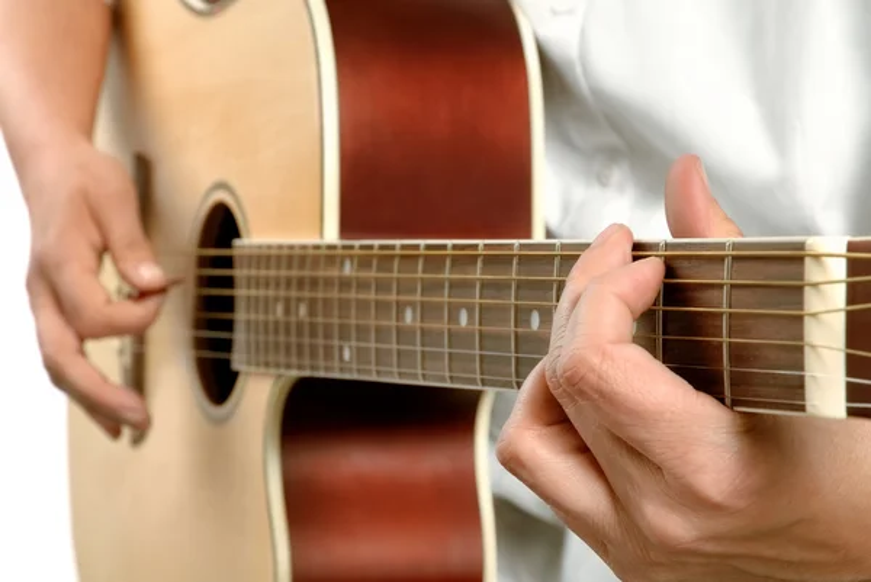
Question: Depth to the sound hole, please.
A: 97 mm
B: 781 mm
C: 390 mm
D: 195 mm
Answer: B

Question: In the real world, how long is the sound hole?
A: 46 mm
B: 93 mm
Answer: B

